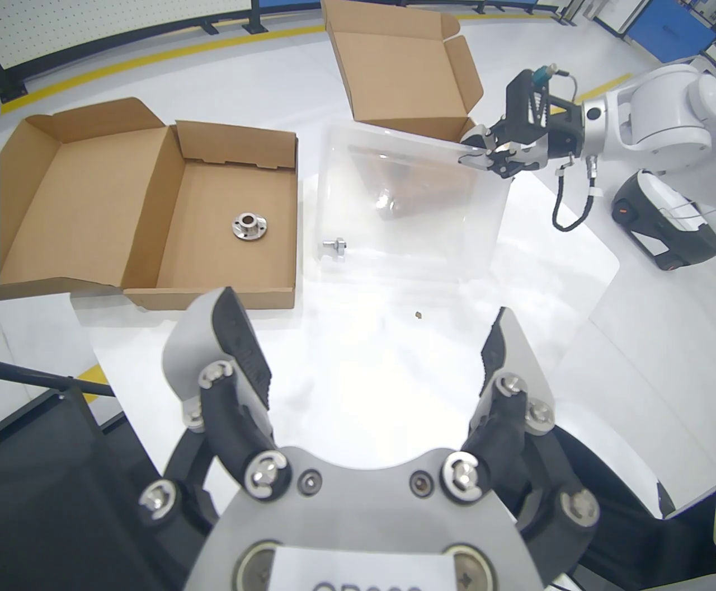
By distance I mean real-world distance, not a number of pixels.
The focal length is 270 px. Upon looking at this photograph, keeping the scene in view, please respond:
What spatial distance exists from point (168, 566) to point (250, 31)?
2.603 metres

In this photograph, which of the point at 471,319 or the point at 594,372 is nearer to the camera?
the point at 471,319

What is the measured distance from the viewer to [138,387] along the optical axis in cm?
34.4

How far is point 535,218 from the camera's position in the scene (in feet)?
2.151

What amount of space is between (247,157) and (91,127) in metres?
0.258

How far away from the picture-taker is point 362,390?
40.5cm

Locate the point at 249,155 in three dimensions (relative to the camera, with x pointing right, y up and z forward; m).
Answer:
(-0.201, 0.273, 0.504)

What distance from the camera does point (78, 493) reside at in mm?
405

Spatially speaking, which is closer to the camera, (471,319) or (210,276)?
(210,276)

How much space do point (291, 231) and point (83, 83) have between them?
1815 mm

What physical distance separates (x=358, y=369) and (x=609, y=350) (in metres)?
1.549

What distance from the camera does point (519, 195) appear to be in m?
0.678

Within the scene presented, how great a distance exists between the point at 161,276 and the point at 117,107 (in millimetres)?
291

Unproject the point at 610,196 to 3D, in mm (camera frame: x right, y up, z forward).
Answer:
(1894, 745, 1854)

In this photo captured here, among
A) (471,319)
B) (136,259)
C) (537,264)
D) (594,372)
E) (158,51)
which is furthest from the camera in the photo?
(158,51)

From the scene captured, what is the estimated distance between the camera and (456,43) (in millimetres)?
568

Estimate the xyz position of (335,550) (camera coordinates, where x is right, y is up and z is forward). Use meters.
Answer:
(-0.004, -0.049, 0.050)

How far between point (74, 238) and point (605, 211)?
2.623 meters

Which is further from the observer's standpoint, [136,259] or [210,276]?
[210,276]

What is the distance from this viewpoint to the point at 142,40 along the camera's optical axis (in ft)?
4.747

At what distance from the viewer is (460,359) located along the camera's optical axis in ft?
1.520

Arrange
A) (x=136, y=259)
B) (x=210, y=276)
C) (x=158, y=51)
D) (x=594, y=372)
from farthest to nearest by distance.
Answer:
(x=158, y=51) → (x=594, y=372) → (x=210, y=276) → (x=136, y=259)

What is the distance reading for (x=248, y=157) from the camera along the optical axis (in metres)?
0.506
